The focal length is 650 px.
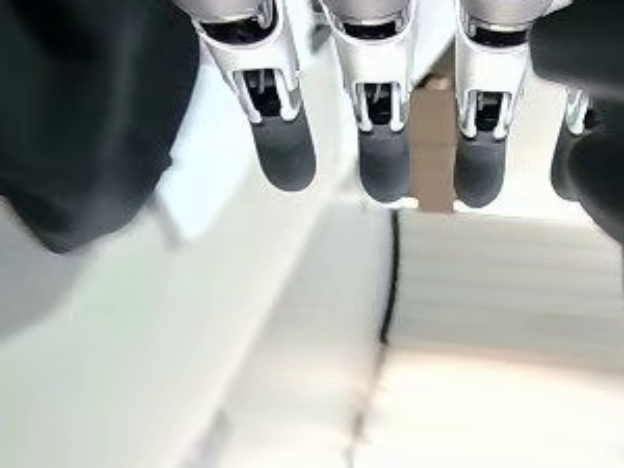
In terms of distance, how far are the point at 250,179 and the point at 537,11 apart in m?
0.385

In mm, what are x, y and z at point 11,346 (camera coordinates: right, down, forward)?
(-137, 54, 324)

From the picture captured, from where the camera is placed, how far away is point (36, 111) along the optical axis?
0.774ft

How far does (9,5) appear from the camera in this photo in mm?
223

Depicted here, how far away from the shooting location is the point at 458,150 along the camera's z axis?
0.157 metres

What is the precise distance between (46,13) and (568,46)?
20.7 centimetres

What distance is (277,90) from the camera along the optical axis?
0.154m

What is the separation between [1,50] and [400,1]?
161mm

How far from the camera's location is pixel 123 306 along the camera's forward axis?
37.8cm

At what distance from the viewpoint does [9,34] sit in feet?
0.739

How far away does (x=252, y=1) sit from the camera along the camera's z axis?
106 millimetres

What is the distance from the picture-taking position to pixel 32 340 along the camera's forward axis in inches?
13.10

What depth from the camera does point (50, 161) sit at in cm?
24.5

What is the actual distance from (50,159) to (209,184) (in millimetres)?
169

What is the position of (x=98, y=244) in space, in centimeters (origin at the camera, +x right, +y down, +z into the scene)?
(-10.6, 0.7, 35.6)

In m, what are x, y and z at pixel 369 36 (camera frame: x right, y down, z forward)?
(0.011, -0.035, 0.123)
